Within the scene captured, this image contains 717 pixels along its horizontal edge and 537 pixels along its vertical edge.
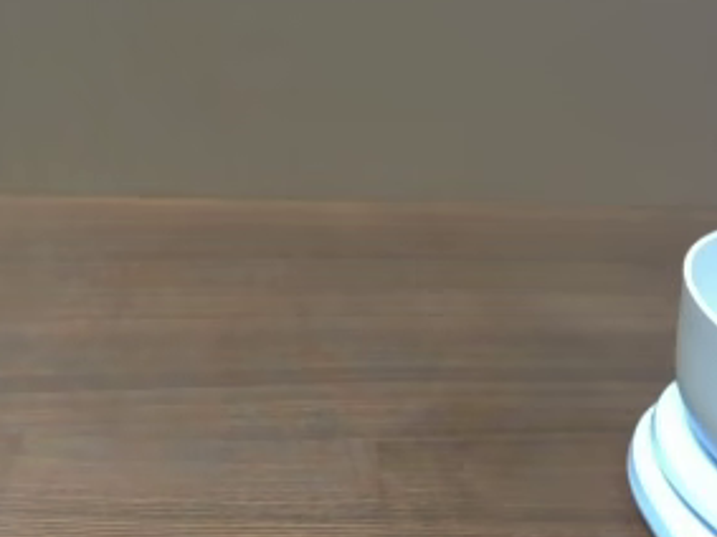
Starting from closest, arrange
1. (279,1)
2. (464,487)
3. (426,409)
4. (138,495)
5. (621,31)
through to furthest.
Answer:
(138,495) → (464,487) → (426,409) → (279,1) → (621,31)

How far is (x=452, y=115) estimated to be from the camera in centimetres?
62.2

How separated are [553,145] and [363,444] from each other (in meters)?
0.343

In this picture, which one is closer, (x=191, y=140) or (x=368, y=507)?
(x=368, y=507)

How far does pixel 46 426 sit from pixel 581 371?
28.1cm

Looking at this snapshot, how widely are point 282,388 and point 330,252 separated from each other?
0.162 metres

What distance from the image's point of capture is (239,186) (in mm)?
618

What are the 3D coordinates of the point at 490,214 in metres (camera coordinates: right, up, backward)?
(0.095, 0.040, -0.643)

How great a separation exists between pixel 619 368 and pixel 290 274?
0.198 metres

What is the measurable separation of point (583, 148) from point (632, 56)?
0.071 metres

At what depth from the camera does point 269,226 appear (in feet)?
1.914

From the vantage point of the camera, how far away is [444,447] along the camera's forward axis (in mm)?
391

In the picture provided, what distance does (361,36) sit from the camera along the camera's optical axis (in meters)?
0.583

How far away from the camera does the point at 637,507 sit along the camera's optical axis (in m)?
0.372

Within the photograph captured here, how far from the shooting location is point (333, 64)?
0.589 metres

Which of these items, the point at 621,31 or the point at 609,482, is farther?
the point at 621,31

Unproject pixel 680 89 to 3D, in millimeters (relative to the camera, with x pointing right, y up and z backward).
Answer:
(228, 129, -643)

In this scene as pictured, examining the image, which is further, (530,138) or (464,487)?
(530,138)

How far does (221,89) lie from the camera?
582 millimetres

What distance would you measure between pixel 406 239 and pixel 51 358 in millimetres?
268

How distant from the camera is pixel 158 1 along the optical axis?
0.547 meters

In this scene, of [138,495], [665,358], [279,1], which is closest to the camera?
[138,495]

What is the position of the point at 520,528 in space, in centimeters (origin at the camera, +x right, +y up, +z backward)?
(6.5, -10.8, -35.1)
